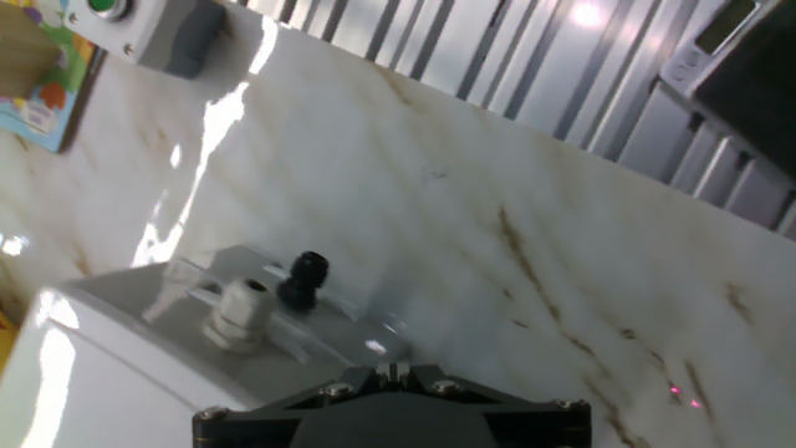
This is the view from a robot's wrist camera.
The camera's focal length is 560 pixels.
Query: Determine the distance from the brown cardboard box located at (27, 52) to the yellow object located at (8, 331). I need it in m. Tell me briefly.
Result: approx 0.248 m
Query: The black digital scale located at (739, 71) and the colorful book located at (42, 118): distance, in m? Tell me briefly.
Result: Roughly 0.560 m.
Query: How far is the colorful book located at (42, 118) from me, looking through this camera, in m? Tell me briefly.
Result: The camera is 0.503 m from the colorful book located at (42, 118).
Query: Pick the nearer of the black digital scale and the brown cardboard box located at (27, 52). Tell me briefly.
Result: The black digital scale is closest.
